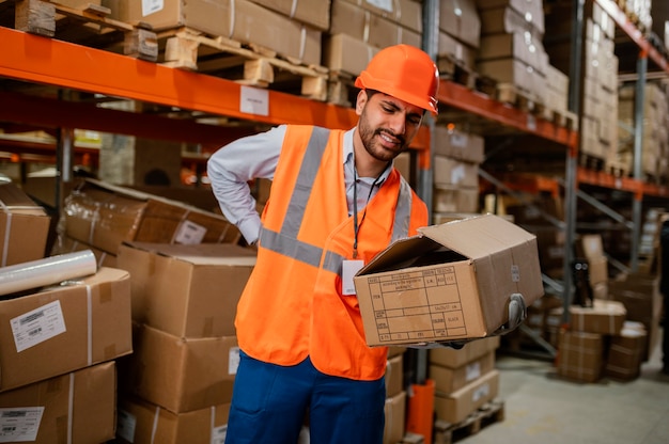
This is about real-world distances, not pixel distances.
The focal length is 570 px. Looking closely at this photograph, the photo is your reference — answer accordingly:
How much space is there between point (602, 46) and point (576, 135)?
1.50 metres

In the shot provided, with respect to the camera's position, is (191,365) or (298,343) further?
(191,365)

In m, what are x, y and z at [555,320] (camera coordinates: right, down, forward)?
(2.71, 1.21, 6.96)

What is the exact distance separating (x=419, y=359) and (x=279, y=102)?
218 centimetres

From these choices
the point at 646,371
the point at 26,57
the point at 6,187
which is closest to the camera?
the point at 26,57

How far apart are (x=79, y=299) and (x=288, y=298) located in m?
0.88

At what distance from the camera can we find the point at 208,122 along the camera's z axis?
17.3 ft

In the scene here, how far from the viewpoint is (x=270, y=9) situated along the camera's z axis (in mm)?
2932

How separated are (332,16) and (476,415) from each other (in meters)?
3.27

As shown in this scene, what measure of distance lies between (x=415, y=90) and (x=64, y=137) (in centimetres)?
273

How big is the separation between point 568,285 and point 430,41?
3832 mm

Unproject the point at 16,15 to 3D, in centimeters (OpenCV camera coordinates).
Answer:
(-123, -80, 218)

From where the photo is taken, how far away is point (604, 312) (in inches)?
239

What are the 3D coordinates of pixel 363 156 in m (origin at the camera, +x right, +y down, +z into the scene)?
(0.12, -0.27, 2.37)

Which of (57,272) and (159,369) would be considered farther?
(159,369)

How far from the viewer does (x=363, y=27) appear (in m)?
3.58

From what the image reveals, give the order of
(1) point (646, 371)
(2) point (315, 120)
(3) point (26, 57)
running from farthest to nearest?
(1) point (646, 371) → (2) point (315, 120) → (3) point (26, 57)

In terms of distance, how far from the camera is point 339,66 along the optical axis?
10.9ft

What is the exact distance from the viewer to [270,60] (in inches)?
115

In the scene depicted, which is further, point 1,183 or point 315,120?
point 315,120

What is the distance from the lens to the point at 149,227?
320cm

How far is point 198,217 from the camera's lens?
340 centimetres

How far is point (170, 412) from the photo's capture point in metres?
2.69
